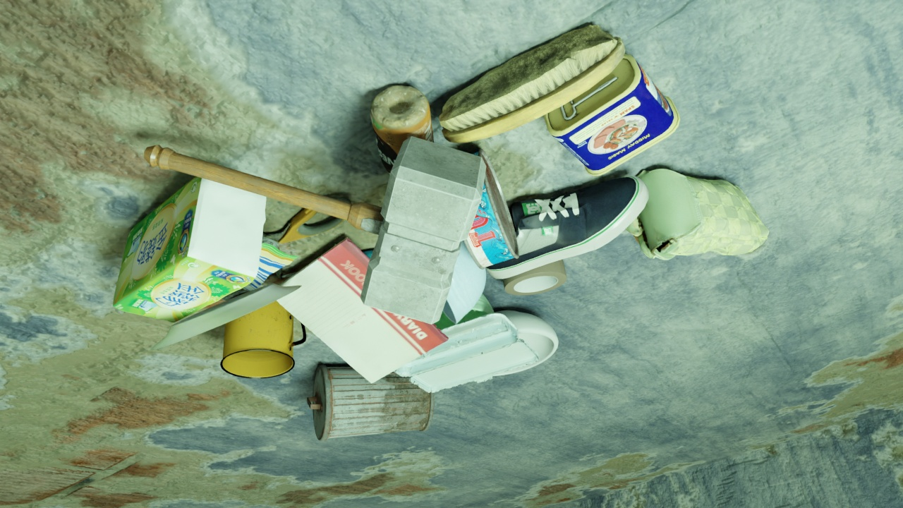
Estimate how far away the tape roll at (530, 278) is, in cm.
96.3
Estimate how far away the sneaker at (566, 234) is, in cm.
82.3
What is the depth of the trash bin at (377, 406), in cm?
116.7
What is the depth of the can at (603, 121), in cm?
69.4
